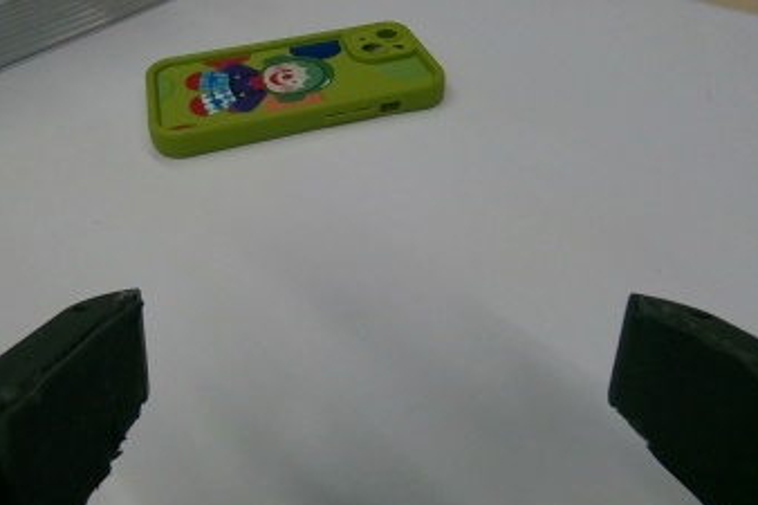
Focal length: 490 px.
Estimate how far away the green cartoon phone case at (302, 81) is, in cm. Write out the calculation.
True size: about 14.8 cm
Edges: (149, 113), (430, 56)
Size in the image = sqrt((430 - 149)^2 + (113 - 56)^2) = 287 px
Depth = focal length * true size / size in the image = 490 * 14.8 / 287 = 25.3 cm
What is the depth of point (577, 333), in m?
0.166
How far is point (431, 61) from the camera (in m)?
0.255
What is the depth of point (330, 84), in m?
0.251
